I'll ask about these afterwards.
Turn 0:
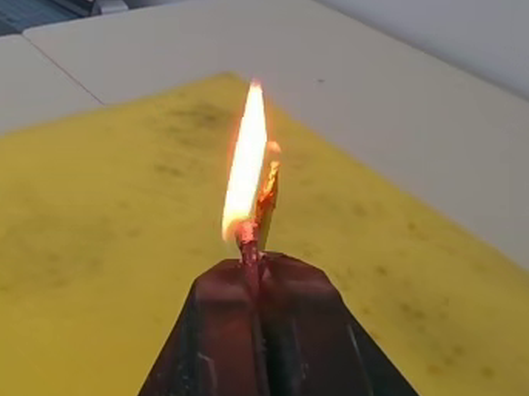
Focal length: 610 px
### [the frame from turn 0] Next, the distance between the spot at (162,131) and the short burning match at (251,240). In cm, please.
36.2

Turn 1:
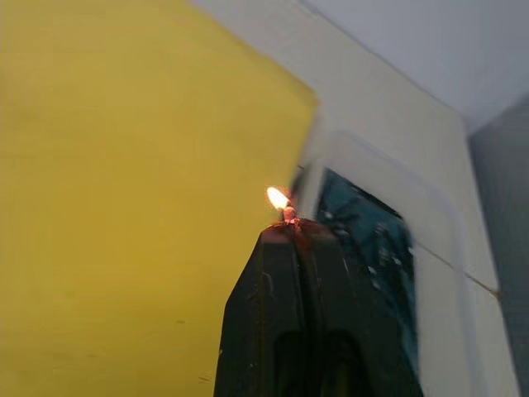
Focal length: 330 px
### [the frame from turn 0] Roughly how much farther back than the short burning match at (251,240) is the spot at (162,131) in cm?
34.9

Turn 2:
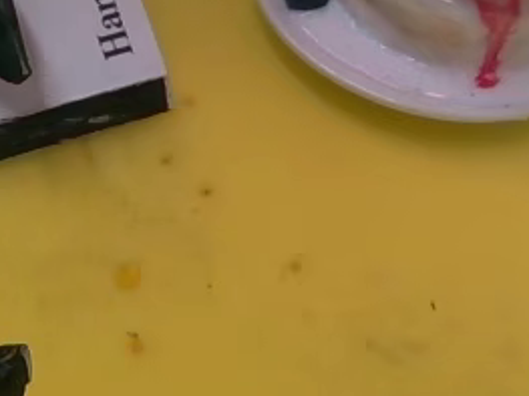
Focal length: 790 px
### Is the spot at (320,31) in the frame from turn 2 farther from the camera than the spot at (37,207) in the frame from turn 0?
no

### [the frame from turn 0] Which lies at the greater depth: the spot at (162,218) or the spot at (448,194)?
spot at (448,194)

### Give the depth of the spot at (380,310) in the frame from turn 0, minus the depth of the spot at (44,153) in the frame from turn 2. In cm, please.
11.5

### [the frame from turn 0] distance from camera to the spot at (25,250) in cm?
32.5

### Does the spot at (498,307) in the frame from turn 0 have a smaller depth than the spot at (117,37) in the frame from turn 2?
no

